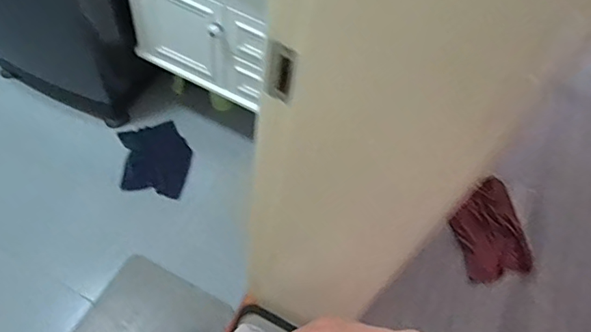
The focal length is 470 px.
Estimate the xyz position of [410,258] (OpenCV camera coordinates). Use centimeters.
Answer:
(40.3, 32.4, 165.1)

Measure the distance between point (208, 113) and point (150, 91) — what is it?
8.98 inches

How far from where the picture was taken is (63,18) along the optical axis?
1406 mm

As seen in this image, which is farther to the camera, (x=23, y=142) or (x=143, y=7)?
(x=23, y=142)

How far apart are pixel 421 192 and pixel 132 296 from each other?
103.1 cm

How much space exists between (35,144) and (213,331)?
95.8cm

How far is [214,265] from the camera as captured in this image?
4.993 feet

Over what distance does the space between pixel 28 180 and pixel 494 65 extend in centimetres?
184.4

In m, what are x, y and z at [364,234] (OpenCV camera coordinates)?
(0.243, 0.241, 1.655)

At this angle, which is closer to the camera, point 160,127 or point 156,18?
point 156,18

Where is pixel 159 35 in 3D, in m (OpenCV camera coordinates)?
(-0.412, -0.396, 1.433)

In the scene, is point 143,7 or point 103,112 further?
point 103,112

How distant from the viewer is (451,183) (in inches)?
67.42

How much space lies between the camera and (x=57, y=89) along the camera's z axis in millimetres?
1739

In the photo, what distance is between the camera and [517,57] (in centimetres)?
189.6

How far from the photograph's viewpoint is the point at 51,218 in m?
1.56

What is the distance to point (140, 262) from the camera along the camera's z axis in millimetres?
1474

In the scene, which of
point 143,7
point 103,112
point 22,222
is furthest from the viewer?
point 103,112

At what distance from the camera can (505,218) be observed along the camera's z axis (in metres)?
1.69

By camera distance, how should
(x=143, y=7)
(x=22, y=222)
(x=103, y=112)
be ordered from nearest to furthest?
(x=143, y=7) < (x=22, y=222) < (x=103, y=112)

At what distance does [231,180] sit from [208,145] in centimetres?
16.8

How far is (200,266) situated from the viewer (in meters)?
1.52

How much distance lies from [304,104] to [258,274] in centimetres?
59.4
